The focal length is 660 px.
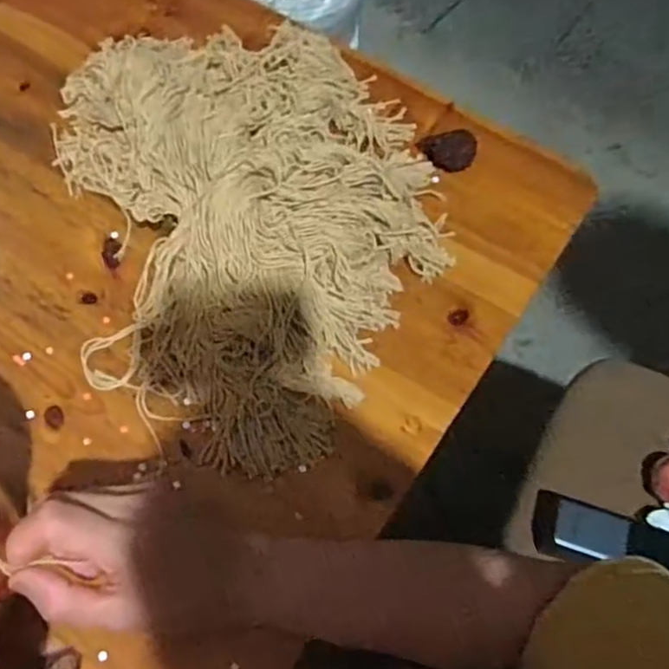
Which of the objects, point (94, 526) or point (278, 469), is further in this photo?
point (278, 469)

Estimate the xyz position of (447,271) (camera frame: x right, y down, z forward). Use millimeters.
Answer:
(84, -46, 508)

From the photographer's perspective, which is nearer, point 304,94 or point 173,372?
point 173,372

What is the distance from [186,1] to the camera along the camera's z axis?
0.63m

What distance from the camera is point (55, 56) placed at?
58.7 centimetres

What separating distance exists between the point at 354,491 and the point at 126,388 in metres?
0.17

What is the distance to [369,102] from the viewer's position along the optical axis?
585mm

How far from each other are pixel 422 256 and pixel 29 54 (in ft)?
1.30

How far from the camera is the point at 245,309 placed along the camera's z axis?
0.45 meters

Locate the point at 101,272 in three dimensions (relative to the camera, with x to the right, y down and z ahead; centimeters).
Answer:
(-17.7, -4.7, 48.9)

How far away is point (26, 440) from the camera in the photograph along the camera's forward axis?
0.42 metres

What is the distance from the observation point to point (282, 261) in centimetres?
44.9

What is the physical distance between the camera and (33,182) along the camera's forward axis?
520 mm

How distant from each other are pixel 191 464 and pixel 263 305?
0.12 m

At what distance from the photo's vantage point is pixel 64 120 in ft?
1.80

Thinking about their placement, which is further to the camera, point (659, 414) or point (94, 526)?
point (659, 414)

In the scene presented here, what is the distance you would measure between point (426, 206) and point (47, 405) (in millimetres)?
330

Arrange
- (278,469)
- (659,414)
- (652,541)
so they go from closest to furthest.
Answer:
(278,469) → (652,541) → (659,414)

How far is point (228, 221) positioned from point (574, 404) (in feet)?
1.79

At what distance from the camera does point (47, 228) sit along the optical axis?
0.50m

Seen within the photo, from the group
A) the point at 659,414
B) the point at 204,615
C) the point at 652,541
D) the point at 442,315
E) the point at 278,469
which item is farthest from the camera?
the point at 659,414

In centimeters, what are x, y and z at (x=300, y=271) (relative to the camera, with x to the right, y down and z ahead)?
(-2.4, -4.2, 44.7)

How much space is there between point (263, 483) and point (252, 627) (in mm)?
89
